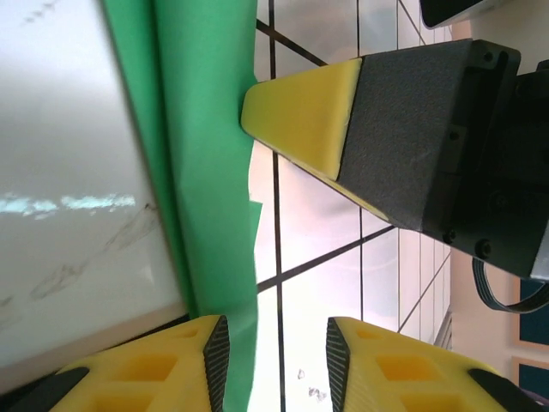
**Question:** how far left-right is the green paper sheet at (185, 51) relative to the hand
a. left 2.4 centimetres
b. right 2.4 centimetres
**Answer:** a.

**Question:** To center the gripper's aim on the green paper sheet at (185, 51), which vertical direction in the camera picture?
a. down
b. up
**Answer:** b.

**Question:** how far till the fingertips are even with the green paper sheet at (185, 51)
a. 2.8 centimetres
b. 5.5 centimetres
c. 10.9 centimetres
d. 21.7 centimetres
**Answer:** a.

